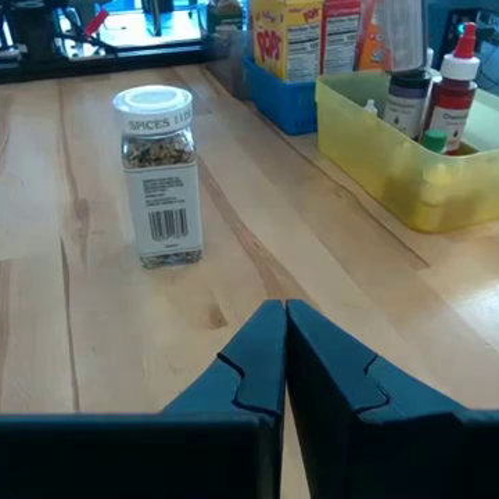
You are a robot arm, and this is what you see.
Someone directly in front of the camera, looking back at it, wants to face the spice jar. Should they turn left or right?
right
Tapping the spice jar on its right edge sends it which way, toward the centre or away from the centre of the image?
away from the centre
